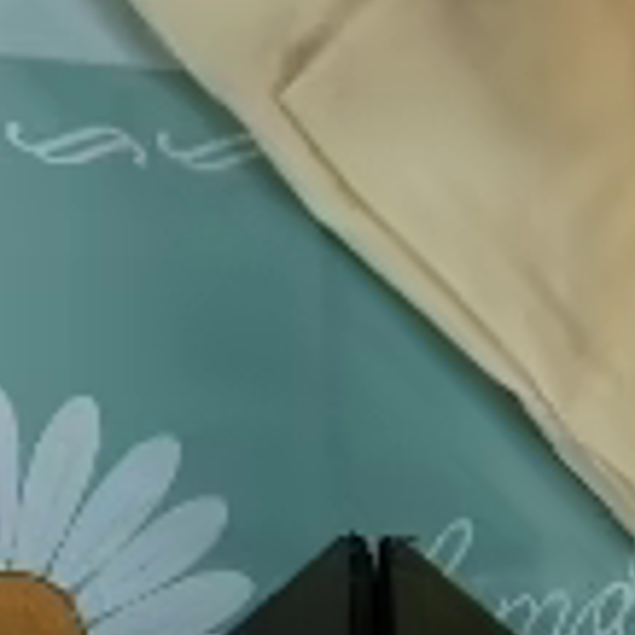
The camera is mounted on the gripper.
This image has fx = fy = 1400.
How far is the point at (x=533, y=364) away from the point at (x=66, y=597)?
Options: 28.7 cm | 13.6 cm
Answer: 13.6 cm
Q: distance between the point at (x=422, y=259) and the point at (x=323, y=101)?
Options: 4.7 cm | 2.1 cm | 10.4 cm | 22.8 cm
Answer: 4.7 cm
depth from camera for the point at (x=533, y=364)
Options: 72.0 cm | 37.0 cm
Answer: 37.0 cm
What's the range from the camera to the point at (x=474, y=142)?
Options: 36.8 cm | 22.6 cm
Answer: 36.8 cm
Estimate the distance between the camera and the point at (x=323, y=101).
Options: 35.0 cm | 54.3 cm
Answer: 35.0 cm
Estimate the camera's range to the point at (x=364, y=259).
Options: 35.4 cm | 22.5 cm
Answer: 35.4 cm
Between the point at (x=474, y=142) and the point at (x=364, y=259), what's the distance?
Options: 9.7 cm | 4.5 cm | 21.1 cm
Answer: 4.5 cm
